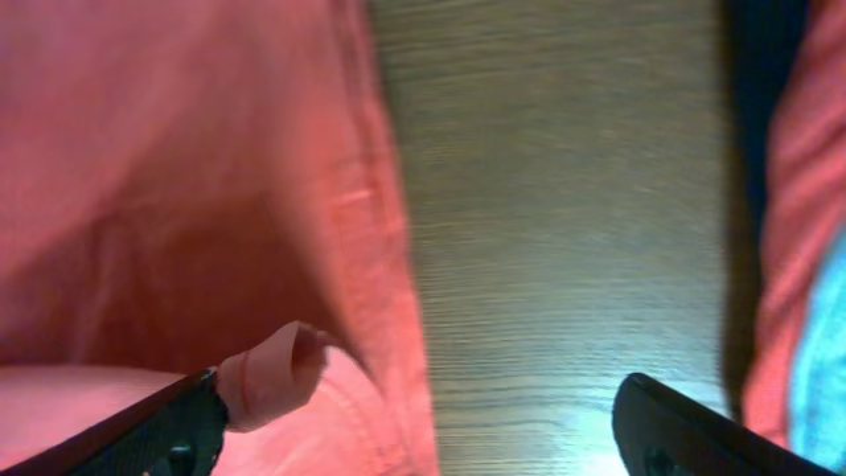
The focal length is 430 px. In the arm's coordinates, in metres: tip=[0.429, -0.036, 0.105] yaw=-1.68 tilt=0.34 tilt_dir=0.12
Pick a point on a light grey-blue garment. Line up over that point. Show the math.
Light grey-blue garment: pixel (817, 378)
Spot straight below the gripper: (439, 286)
Gap right in the picture ≈ 0.155 m
Gap up in the picture ≈ -0.030 m
Picture right, in the arm's axes = (cos(yaw), sin(yaw)) = (cos(-1.68), sin(-1.68)) = (-0.109, -0.994)
Picture up, in the arm's axes = (-sin(yaw), cos(yaw)) = (0.994, -0.109)
Move = gap right × picture right + gap up × picture up = 0.155 × (-0.109, -0.994) + (-0.030) × (0.994, -0.109) = (-0.047, -0.151) m
New position = tip + move = (0.429, -0.036) + (-0.047, -0.151) = (0.382, -0.187) m
Distance to move = √((-0.047)² + (-0.151)²) = 0.158 m
Lined up before the move (within 0.02 m)? 0.158 ≥ 0.02, so no
